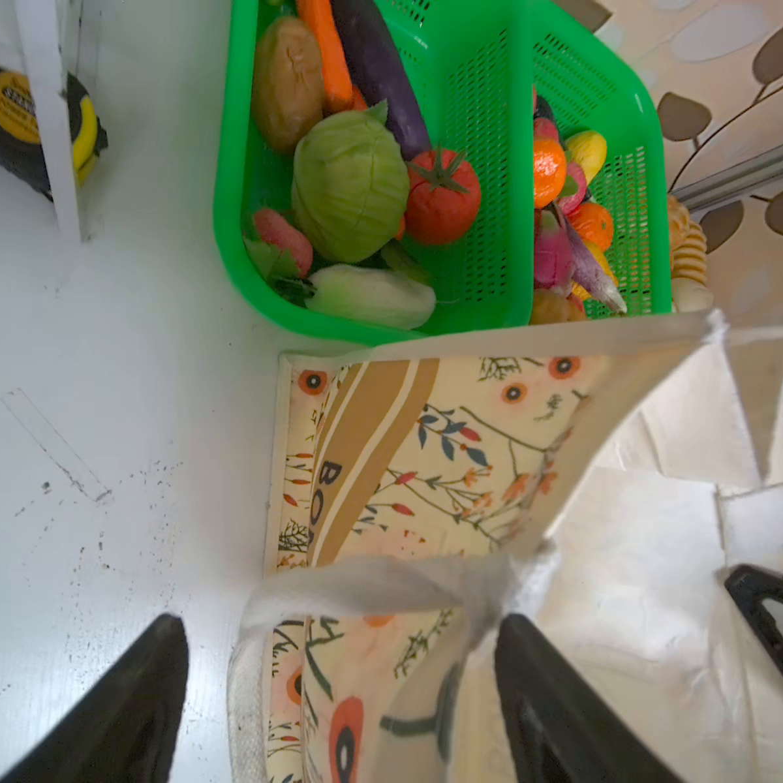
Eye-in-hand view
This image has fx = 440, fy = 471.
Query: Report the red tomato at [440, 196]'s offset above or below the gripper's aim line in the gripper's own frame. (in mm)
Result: The up/down offset of the red tomato at [440, 196] from the tool axis, in the end effector's frame, is 60 mm up.
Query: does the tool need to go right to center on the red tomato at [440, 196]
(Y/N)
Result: Y
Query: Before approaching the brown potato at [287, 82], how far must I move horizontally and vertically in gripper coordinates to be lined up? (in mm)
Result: The gripper should go 38 mm left and 135 mm up.
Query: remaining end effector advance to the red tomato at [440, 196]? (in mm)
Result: Roughly 340 mm.
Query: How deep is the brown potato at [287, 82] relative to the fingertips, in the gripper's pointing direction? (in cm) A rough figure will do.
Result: 33 cm in the pointing direction.
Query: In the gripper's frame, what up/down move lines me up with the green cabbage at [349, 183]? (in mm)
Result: You'd move 73 mm up.
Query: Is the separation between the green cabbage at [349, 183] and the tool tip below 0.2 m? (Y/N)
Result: N
